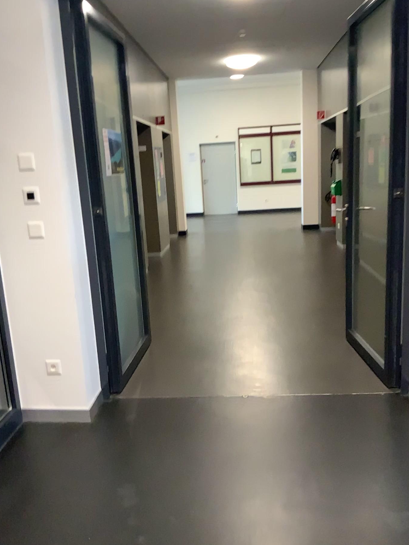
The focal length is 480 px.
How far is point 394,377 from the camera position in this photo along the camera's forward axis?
9.78 ft

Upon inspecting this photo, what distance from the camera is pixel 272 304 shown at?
15.9 feet

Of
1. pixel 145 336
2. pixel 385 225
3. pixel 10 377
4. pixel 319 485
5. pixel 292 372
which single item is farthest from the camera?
pixel 145 336

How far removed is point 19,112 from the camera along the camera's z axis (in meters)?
2.50

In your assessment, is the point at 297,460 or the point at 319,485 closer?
the point at 319,485

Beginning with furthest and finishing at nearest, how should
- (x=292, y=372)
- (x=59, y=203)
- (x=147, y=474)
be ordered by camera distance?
(x=292, y=372) > (x=59, y=203) > (x=147, y=474)

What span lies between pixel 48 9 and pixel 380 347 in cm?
283

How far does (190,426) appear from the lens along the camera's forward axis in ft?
8.93

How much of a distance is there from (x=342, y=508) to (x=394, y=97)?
7.04 feet

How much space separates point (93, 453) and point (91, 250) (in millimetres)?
1137

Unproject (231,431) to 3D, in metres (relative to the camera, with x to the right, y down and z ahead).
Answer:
(0.15, 0.87, 2.65)

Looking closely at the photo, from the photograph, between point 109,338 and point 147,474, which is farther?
point 109,338

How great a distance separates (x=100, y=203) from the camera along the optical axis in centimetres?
290

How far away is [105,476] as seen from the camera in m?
2.33

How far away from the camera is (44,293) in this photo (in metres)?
2.71

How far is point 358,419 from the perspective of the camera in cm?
268

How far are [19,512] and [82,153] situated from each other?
6.11 feet

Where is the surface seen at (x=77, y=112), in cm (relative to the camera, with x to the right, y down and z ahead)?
(-72, -91, 273)

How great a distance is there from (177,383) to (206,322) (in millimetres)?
1235

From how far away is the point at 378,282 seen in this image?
342 centimetres

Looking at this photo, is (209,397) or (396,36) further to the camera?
(209,397)

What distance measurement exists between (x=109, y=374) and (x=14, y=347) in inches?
24.9

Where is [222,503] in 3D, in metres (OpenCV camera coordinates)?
(0.08, 1.00, 2.09)
